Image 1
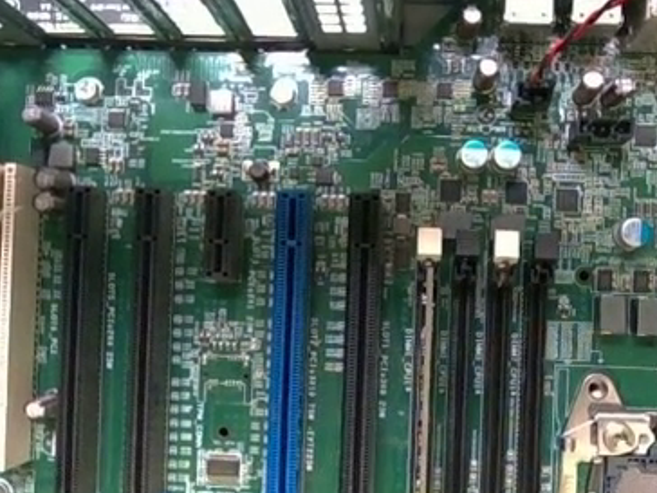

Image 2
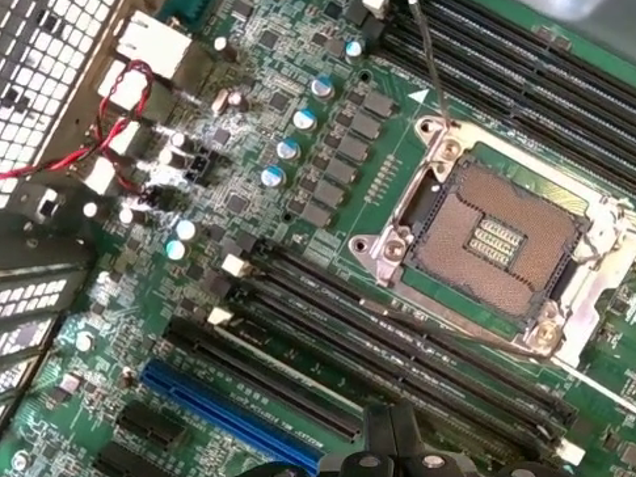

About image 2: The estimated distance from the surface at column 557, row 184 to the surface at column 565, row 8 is 7 cm.
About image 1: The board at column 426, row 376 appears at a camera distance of 20 cm.
